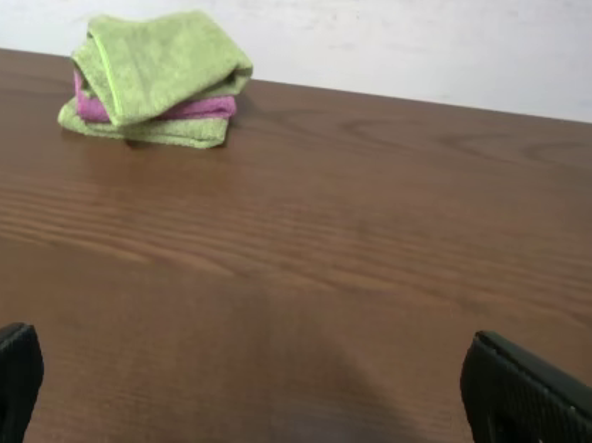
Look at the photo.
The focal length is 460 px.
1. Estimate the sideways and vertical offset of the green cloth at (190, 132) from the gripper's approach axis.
Move 5.8 cm to the left and 8.0 cm down.
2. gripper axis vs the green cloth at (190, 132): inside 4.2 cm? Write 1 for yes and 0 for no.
0
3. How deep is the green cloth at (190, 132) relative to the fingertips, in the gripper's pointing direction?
36.5 cm ahead.
